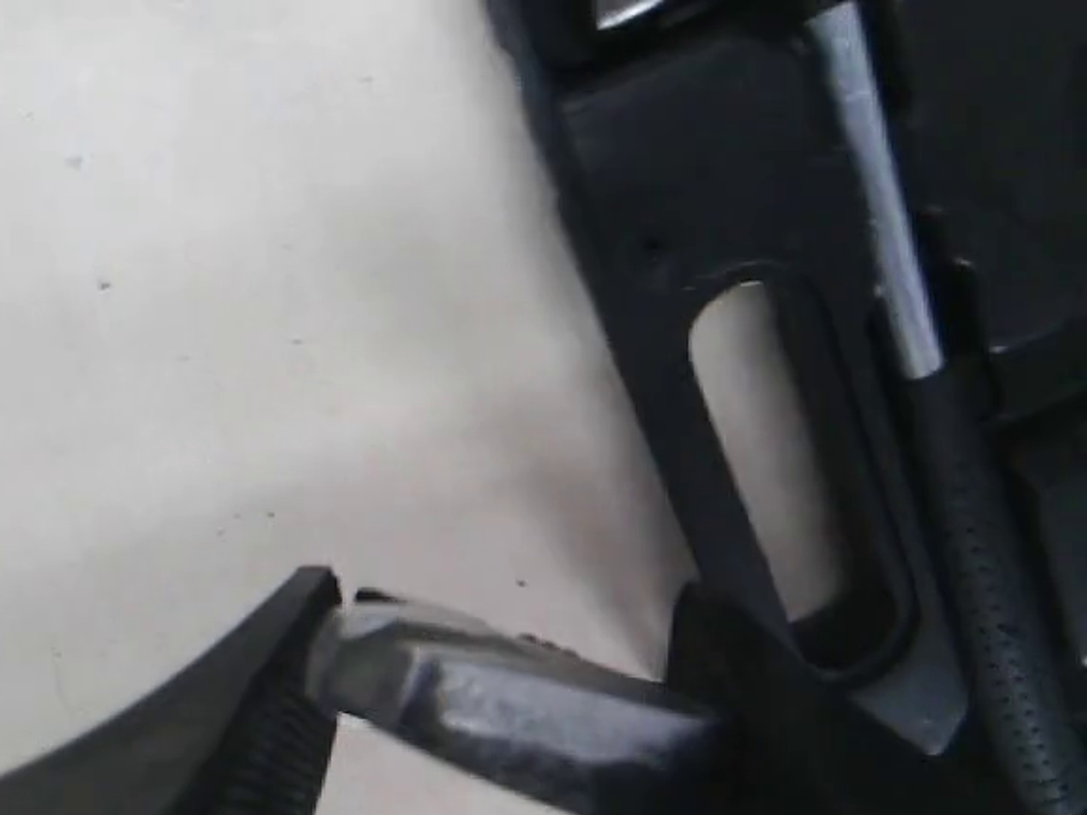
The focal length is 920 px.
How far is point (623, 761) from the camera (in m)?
0.089
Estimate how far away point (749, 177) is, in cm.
18.2
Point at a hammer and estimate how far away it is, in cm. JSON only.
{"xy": [892, 281], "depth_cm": 19.5}
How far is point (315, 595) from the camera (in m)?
0.107
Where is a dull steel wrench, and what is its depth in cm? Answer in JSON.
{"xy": [486, 704], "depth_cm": 8.7}
